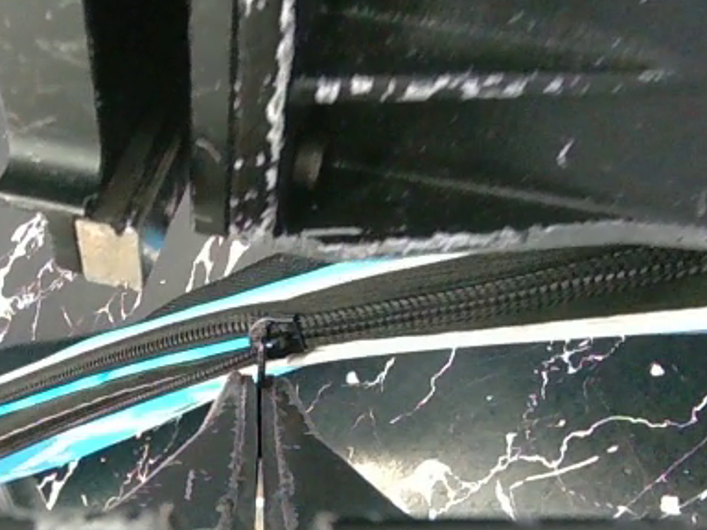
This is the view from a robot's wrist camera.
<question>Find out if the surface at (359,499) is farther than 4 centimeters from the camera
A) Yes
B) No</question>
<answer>A) Yes</answer>
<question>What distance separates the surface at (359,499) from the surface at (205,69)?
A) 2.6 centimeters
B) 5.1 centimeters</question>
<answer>B) 5.1 centimeters</answer>
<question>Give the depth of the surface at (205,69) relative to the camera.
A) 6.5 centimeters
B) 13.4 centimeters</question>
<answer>A) 6.5 centimeters</answer>
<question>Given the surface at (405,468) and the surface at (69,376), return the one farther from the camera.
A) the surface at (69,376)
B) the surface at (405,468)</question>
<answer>B) the surface at (405,468)</answer>
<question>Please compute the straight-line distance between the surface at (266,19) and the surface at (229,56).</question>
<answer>0.5 centimeters</answer>
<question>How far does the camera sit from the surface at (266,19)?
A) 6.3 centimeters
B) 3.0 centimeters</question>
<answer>A) 6.3 centimeters</answer>
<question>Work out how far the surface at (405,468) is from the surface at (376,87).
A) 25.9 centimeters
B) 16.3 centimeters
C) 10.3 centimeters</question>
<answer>A) 25.9 centimeters</answer>
